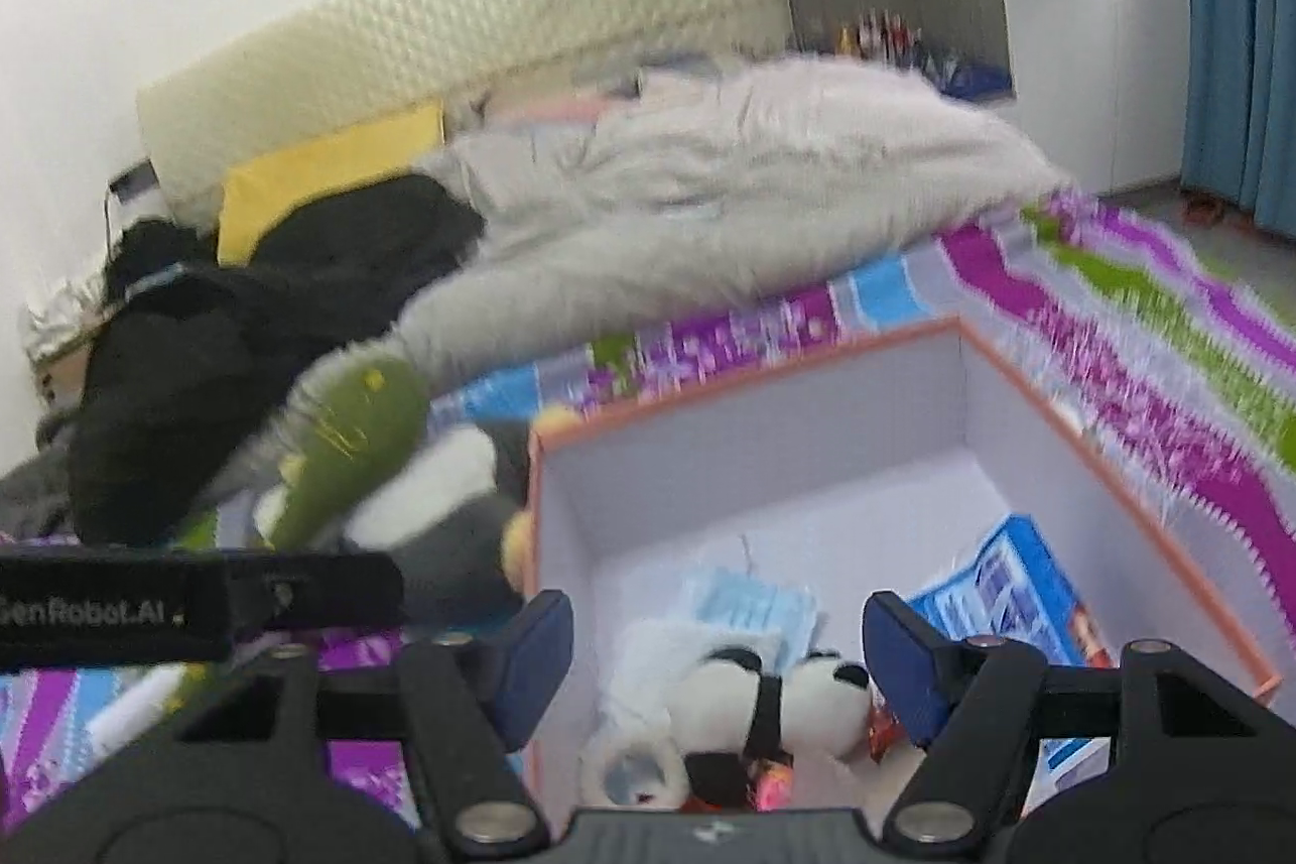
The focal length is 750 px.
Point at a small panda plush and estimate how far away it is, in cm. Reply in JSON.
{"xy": [731, 712], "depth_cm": 35.9}
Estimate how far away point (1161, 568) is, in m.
0.305
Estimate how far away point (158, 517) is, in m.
0.646
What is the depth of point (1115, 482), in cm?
33.8
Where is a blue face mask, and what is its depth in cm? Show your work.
Pixel: (725, 598)
Endpoints: (681, 593), (812, 638)
Apparent span = √((812 − 681)² + (638 − 593)²) = 139 px
Actual span ≈ 8.6 cm
Depth = focal length × actual span ÷ apparent span = 750 × 8.6 ÷ 139 = 46.4 cm
